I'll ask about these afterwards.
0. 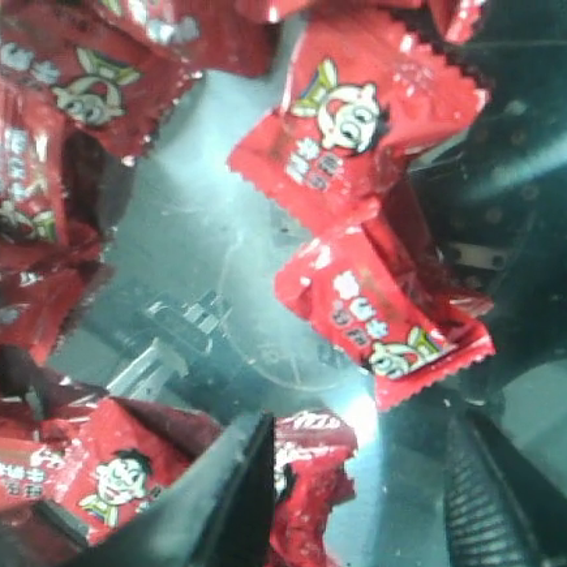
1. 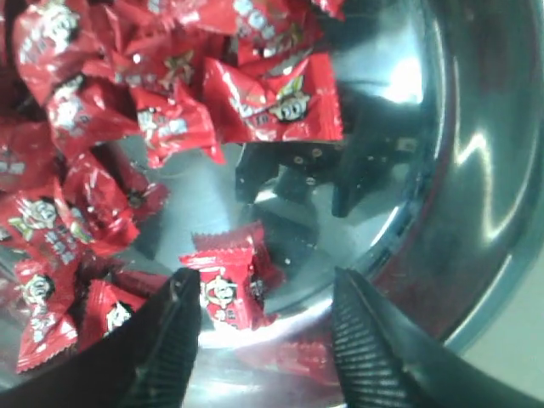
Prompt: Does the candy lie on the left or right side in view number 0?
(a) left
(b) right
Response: b

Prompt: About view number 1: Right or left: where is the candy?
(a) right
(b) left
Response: b

